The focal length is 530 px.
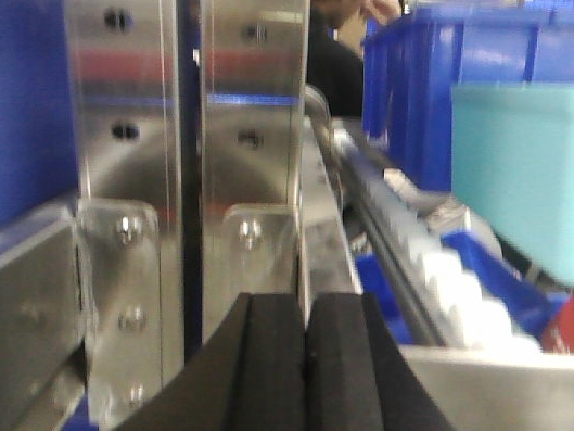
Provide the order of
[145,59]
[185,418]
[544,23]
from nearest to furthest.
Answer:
1. [185,418]
2. [145,59]
3. [544,23]

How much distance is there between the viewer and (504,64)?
477mm

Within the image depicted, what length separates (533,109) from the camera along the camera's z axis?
12.17 inches

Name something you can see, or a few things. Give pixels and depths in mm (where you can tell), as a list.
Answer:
- person [341, 3]
- blue bin [558, 182]: 296 mm

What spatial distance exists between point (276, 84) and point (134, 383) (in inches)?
7.41

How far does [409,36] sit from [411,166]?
13.6 cm

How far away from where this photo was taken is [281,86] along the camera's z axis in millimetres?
264

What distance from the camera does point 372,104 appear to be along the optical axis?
0.768 meters

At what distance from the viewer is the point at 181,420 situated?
0.250 feet

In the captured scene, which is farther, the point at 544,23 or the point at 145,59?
the point at 544,23

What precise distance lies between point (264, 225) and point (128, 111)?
0.300 feet

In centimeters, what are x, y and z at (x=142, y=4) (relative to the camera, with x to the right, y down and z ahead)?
(-6.5, -9.5, 23.7)

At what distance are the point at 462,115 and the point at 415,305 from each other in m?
0.225

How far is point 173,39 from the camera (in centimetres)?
24.1

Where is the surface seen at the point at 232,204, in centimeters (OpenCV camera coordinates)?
(-2.9, -0.6, 28.6)

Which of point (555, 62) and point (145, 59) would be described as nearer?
point (145, 59)

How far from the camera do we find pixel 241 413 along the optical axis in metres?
0.081

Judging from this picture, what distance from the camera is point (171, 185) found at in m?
0.271
